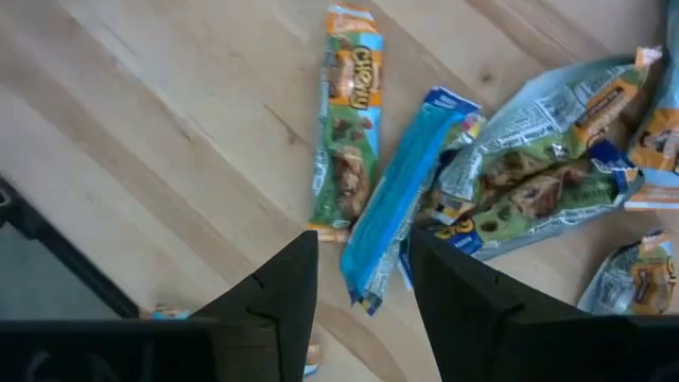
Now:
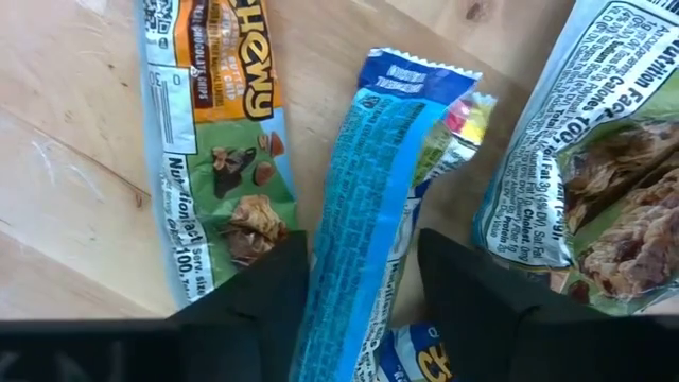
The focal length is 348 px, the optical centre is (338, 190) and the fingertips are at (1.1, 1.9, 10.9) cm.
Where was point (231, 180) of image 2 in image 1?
[340, 134]
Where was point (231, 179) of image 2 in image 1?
[340, 134]
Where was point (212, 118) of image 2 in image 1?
[335, 103]
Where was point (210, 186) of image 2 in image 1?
[334, 135]
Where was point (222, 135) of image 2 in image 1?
[339, 112]
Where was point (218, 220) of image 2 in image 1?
[331, 151]
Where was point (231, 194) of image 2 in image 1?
[339, 141]
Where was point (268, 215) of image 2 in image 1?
[355, 157]
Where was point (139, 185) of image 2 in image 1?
[294, 130]
